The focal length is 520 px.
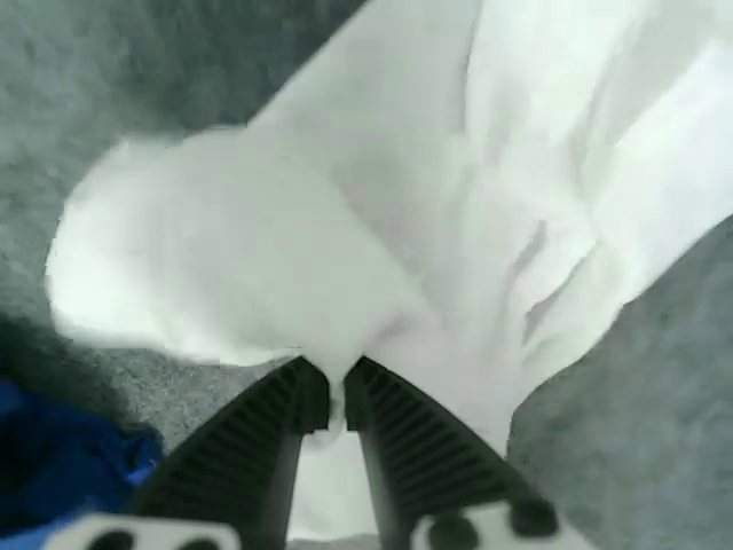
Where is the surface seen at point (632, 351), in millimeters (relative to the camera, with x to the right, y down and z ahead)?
(103, 29, 201)

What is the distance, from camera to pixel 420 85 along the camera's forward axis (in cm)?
15.7

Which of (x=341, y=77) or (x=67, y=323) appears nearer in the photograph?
(x=341, y=77)

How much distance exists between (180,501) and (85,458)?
0.145 m

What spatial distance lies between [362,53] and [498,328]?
0.100m

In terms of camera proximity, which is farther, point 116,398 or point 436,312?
point 116,398

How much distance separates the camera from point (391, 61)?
15.5cm

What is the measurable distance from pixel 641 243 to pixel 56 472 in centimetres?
22.1

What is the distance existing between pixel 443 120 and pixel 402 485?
111mm

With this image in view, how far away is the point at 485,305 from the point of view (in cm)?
17.7

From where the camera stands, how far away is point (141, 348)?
202 millimetres

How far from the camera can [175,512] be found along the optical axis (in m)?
0.079

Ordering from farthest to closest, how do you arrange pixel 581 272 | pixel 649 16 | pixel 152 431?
1. pixel 152 431
2. pixel 581 272
3. pixel 649 16

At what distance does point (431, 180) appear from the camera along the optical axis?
0.547 ft

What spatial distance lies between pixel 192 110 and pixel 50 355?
11.4 centimetres

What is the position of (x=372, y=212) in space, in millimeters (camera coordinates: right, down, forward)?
(3, -21, 169)

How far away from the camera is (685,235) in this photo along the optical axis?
0.550 feet

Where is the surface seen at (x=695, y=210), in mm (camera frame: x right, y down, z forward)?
(104, -21, 164)

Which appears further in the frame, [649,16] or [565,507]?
[565,507]

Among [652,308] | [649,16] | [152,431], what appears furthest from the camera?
[152,431]

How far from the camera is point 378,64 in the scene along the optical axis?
0.156m

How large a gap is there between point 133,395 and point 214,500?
0.146m

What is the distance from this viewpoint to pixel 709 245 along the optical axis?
0.608 ft
